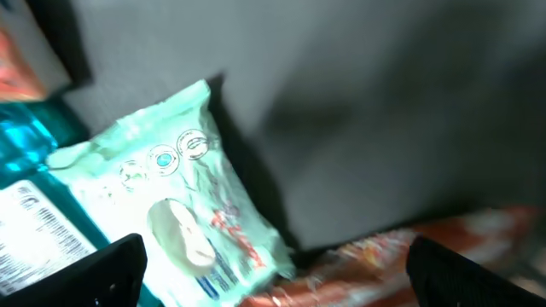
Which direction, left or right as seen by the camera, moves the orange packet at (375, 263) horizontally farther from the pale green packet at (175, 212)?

Right.

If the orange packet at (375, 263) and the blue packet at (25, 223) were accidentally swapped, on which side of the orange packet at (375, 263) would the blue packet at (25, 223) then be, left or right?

Right.

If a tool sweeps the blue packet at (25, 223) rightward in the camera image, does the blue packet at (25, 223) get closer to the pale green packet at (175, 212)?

Yes.

